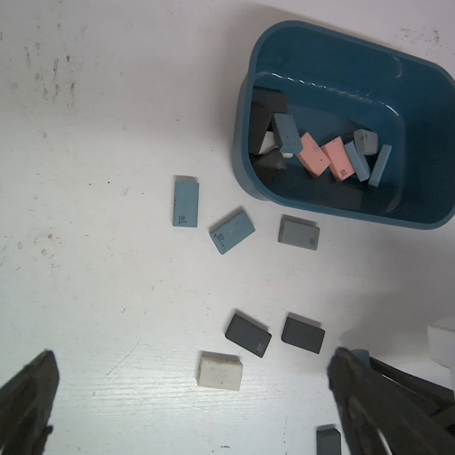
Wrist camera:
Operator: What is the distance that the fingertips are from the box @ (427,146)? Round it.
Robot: Close to 37 cm.
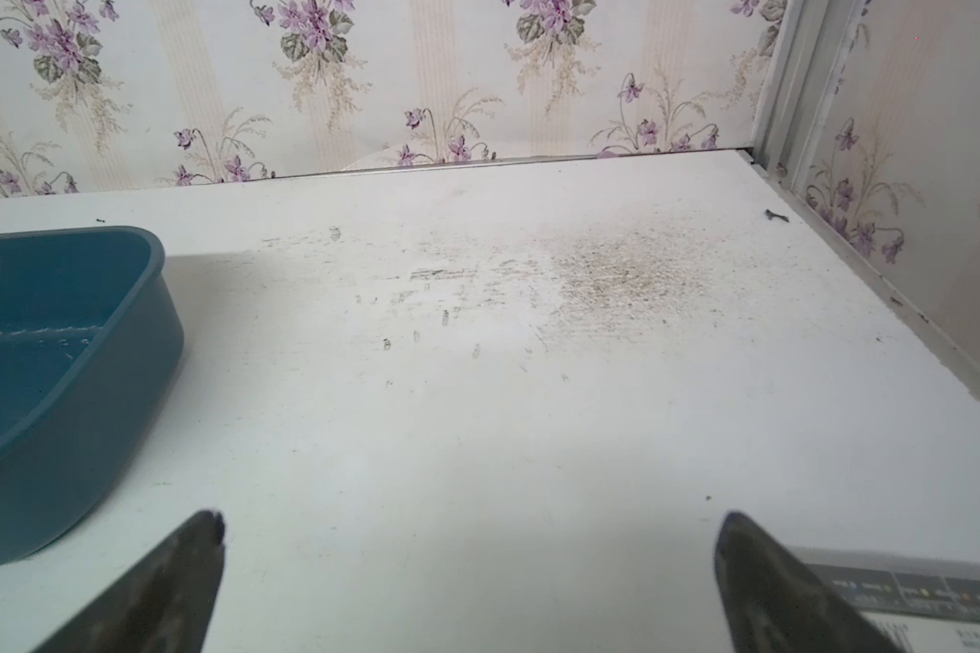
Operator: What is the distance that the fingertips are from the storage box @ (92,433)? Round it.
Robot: Close to 20 cm.
